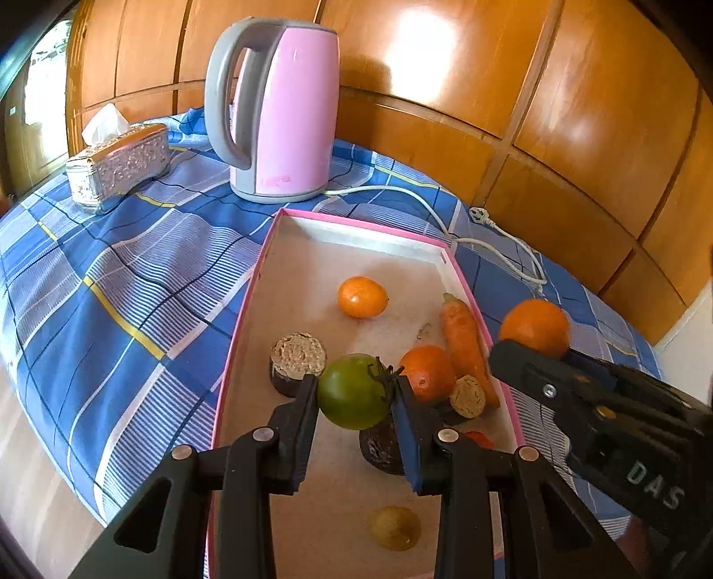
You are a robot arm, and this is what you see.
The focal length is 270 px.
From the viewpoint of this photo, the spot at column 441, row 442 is 7.3 centimetres away.
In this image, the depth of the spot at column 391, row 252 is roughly 29.0 centimetres.
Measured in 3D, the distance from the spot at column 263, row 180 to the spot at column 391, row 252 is 17.8 centimetres.
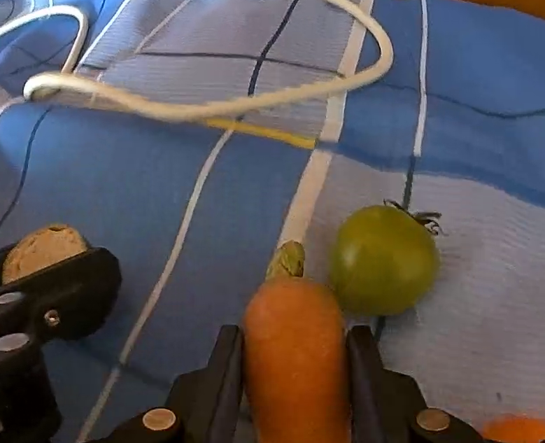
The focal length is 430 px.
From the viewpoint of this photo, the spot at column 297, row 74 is 19.5 centimetres away.
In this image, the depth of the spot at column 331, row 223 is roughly 14.9 centimetres.
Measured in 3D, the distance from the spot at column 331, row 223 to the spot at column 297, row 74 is 8.4 centimetres.
